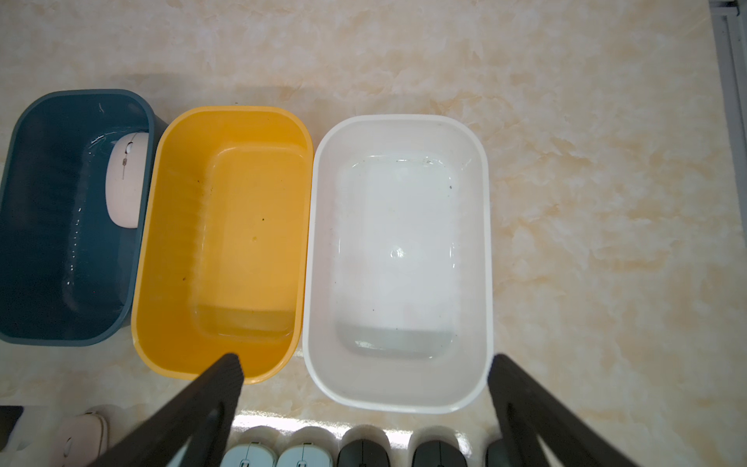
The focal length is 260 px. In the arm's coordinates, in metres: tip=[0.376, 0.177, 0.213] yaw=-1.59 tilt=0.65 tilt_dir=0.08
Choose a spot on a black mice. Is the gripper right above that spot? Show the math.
Black mice: pixel (437, 450)
Going straight down, the gripper lands at: (379, 308)
Error right in the picture ≈ 0.056 m
Error up in the picture ≈ -0.123 m
Picture right, in the arm's axes = (cos(yaw), sin(yaw)) = (cos(-1.59), sin(-1.59)) = (-0.019, -1.000)
Picture up, in the arm's axes = (-sin(yaw), cos(yaw)) = (1.000, -0.019)
Move = error right × picture right + error up × picture up = 0.056 × (-0.019, -1.000) + (-0.123) × (1.000, -0.019) = (-0.124, -0.054) m
Target = tip + move = (0.376, 0.177) + (-0.124, -0.054) = (0.252, 0.123) m
Length of the move = √((-0.124)² + (-0.054)²) = 0.135 m
Lined up (within 0.02 m)? 0.135 ≥ 0.02, so no
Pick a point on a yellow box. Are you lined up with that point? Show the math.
Yellow box: pixel (221, 269)
Going straight down, the gripper lands at: (379, 308)
Error right in the picture ≈ -0.185 m
Error up in the picture ≈ 0.038 m
Picture right, in the arm's axes = (cos(yaw), sin(yaw)) = (cos(-1.59), sin(-1.59)) = (-0.019, -1.000)
Picture up, in the arm's axes = (-sin(yaw), cos(yaw)) = (1.000, -0.019)
Move = error right × picture right + error up × picture up = -0.185 × (-0.019, -1.000) + 0.038 × (1.000, -0.019) = (0.042, 0.184) m
Target = tip + move = (0.376, 0.177) + (0.042, 0.184) = (0.418, 0.361) m
Length of the move = √(0.042² + 0.184²) = 0.189 m
Lined up (within 0.02 m)? 0.189 ≥ 0.02, so no
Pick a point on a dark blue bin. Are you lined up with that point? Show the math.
Dark blue bin: pixel (68, 255)
Going straight down, the gripper lands at: (379, 308)
Error right in the picture ≈ -0.378 m
Error up in the picture ≈ 0.053 m
Picture right, in the arm's axes = (cos(yaw), sin(yaw)) = (cos(-1.59), sin(-1.59)) = (-0.019, -1.000)
Picture up, in the arm's axes = (-sin(yaw), cos(yaw)) = (1.000, -0.019)
Move = error right × picture right + error up × picture up = -0.378 × (-0.019, -1.000) + 0.053 × (1.000, -0.019) = (0.060, 0.377) m
Target = tip + move = (0.376, 0.177) + (0.060, 0.377) = (0.436, 0.554) m
Length of the move = √(0.060² + 0.377²) = 0.382 m
Lined up (within 0.02 m)? 0.382 ≥ 0.02, so no
